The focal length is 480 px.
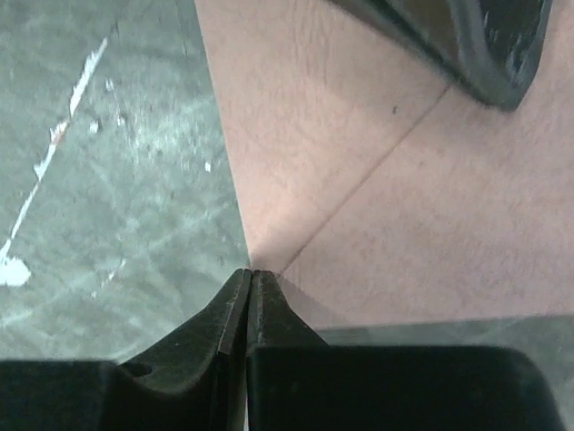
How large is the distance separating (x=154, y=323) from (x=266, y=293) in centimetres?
6.6

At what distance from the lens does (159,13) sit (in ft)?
0.424

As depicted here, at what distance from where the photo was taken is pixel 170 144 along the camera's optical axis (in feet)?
0.466

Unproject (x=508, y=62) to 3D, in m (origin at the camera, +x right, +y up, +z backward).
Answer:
(0.046, 0.032, -0.102)

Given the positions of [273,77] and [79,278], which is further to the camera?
[79,278]

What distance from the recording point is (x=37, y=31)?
0.443 feet

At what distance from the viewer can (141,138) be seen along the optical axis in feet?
0.468

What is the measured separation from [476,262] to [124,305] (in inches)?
4.53

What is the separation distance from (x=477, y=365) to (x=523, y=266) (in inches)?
4.64

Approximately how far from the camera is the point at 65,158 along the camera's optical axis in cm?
14.8

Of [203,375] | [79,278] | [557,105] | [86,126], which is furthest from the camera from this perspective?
[79,278]

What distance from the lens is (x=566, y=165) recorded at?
127mm

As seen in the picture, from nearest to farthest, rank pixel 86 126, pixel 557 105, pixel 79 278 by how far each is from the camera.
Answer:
pixel 557 105 < pixel 86 126 < pixel 79 278

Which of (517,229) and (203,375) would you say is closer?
(203,375)

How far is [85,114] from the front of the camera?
142mm

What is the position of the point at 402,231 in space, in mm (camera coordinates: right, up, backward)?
(33, -5, -139)

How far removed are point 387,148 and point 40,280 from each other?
12.6 centimetres

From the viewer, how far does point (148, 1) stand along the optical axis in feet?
0.421

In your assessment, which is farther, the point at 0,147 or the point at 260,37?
the point at 0,147

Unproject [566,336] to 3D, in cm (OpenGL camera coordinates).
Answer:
(8.5, -3.7, -14.7)

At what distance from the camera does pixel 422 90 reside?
12.5 centimetres

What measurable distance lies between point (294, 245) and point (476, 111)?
0.204 ft

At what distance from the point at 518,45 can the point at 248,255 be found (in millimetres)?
91
